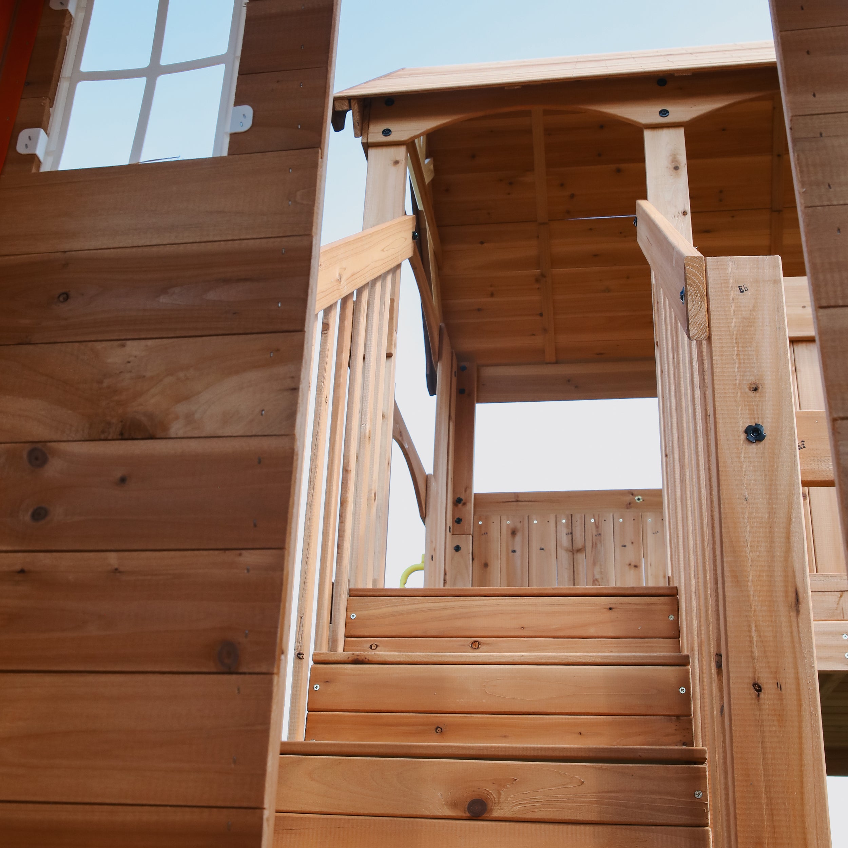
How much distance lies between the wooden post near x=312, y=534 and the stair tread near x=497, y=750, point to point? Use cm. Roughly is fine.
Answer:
51 cm
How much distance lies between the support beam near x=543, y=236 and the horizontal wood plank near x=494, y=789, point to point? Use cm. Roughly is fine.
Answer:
263 cm
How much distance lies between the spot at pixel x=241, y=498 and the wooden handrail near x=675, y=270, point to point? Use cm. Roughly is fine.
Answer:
79 cm
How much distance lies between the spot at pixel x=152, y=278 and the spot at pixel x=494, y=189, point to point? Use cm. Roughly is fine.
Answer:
254 cm
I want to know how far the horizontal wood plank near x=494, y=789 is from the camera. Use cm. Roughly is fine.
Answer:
192 cm
